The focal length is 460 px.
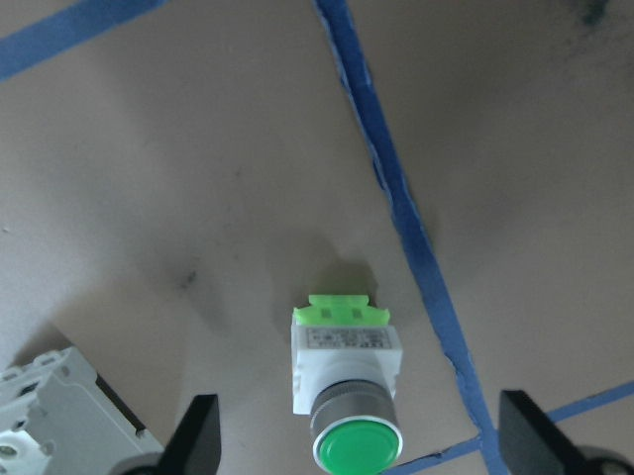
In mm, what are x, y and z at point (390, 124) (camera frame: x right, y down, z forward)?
(23, -38, 157)

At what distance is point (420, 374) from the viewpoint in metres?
0.208

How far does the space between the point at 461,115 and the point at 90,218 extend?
0.134 metres

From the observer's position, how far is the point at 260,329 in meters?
0.188

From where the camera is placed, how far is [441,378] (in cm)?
21.0

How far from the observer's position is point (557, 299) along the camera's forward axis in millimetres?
196

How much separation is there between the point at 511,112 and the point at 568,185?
0.039 meters

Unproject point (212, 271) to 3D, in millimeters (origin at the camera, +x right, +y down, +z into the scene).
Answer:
(-42, 14, 175)

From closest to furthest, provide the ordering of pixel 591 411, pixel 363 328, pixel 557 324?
pixel 363 328, pixel 557 324, pixel 591 411

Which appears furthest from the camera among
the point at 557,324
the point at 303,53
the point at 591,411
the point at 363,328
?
the point at 591,411

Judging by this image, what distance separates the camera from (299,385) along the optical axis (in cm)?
15.9

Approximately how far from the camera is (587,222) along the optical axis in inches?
7.12

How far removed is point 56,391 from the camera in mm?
166

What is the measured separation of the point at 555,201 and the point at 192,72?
139 millimetres

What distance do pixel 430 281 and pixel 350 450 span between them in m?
0.077

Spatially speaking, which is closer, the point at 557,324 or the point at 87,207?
the point at 87,207

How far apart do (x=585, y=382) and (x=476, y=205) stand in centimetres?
11.7

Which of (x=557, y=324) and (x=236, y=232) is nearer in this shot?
(x=236, y=232)

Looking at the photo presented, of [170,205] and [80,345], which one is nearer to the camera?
[170,205]

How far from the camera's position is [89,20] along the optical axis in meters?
0.135

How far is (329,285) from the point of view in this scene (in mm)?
182

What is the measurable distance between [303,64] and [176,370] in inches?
5.26

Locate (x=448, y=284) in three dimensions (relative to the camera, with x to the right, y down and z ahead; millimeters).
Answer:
(51, 20, 188)
